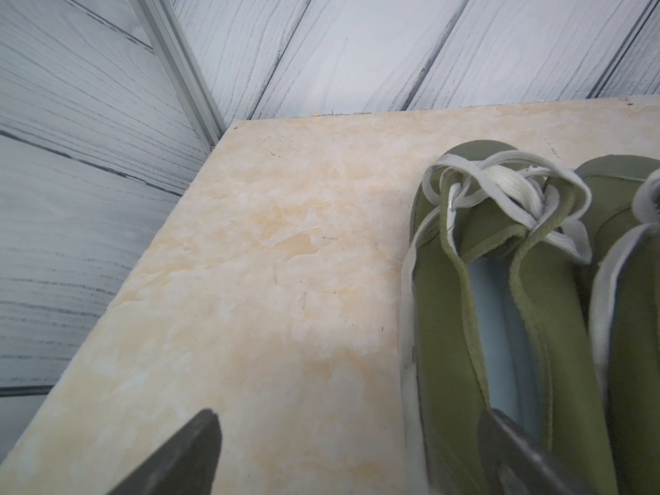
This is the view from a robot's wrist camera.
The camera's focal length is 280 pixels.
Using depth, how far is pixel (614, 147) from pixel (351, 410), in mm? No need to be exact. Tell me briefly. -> It's about 349 millimeters.
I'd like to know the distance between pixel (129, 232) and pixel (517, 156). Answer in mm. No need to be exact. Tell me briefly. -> Just about 378 millimeters.
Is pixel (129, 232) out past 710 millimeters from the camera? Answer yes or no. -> No
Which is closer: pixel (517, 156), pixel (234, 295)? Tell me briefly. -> I'd say pixel (517, 156).
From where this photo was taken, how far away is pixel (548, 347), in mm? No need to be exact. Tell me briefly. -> It's 120 millimeters away.
